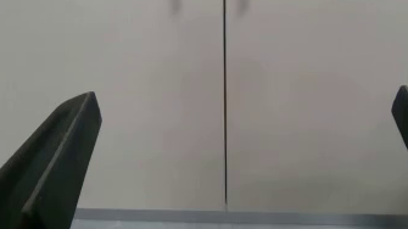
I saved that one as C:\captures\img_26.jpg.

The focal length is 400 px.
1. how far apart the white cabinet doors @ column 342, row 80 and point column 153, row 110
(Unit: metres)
0.294
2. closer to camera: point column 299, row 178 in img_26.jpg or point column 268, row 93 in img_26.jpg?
point column 268, row 93 in img_26.jpg
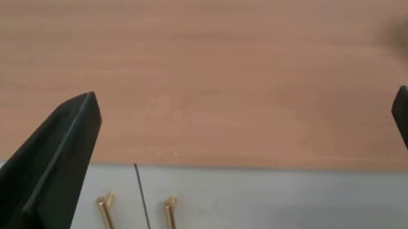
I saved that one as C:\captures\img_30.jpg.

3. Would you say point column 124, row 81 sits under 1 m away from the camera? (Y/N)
Y
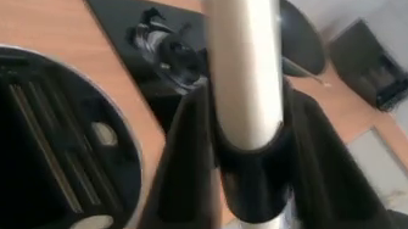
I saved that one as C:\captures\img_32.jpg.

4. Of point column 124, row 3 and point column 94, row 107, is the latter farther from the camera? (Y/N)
N
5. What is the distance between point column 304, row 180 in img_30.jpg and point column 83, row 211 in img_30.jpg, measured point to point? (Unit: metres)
0.299
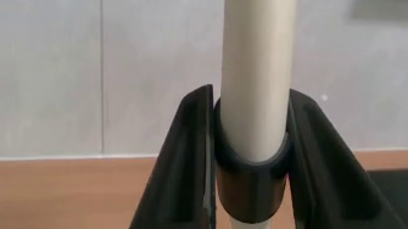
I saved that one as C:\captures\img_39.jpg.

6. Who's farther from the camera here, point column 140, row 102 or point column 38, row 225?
point column 140, row 102
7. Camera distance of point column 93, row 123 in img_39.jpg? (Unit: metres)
0.731
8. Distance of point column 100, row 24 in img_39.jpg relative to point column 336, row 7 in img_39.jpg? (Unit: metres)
0.379
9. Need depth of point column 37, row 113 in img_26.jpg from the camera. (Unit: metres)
0.653
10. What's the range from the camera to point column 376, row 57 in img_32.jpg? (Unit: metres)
1.803
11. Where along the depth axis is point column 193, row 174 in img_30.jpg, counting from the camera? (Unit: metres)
0.476
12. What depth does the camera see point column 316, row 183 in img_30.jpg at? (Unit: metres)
0.473
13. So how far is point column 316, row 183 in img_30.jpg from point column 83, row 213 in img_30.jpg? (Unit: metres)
0.317
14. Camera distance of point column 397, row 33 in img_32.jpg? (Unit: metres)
2.144
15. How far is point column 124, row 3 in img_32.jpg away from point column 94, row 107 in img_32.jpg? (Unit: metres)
0.614
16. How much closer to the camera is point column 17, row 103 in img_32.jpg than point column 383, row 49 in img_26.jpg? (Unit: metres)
0.309
